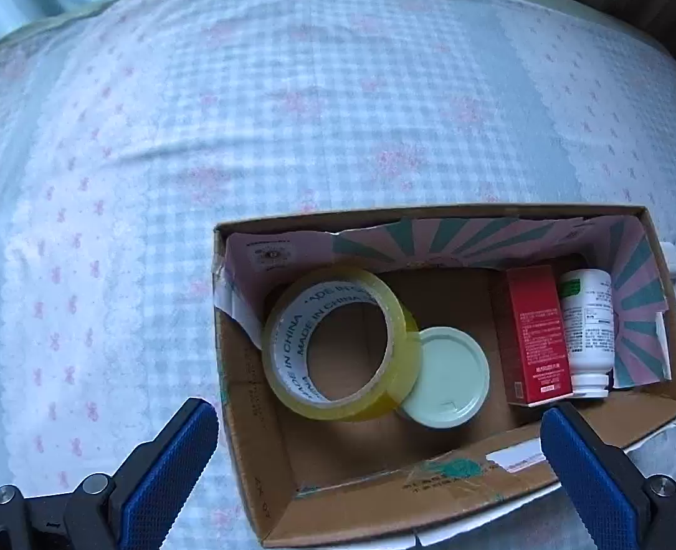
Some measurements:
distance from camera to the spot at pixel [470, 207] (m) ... 0.215
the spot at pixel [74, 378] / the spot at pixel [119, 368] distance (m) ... 0.050
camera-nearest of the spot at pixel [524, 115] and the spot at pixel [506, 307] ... spot at pixel [506, 307]
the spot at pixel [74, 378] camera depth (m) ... 0.261
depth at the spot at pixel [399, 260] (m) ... 0.273
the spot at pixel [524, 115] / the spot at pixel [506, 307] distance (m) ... 0.236
